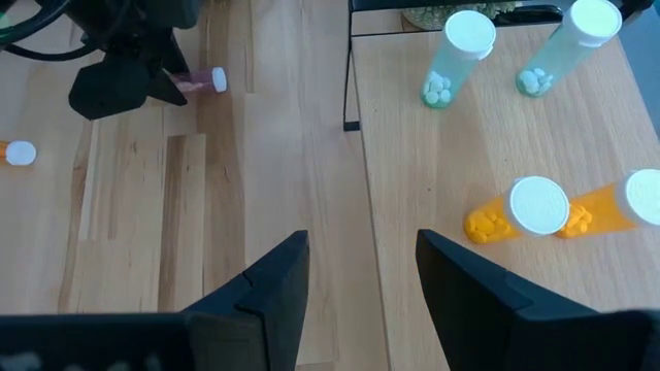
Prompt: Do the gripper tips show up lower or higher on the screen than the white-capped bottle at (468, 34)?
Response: lower

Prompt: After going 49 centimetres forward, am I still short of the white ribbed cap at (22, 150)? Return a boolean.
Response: false

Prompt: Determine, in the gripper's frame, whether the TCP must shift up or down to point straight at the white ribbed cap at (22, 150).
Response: down

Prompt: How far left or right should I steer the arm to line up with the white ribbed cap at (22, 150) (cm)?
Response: left 35.0 centimetres

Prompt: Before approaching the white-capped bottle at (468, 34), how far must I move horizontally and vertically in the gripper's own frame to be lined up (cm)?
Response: right 5.7 centimetres; up 6.9 centimetres

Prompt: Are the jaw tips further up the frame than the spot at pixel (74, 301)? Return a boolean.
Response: true

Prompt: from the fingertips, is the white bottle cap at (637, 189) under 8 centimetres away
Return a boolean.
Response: false

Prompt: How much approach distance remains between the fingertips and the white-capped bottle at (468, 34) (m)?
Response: 0.092 metres

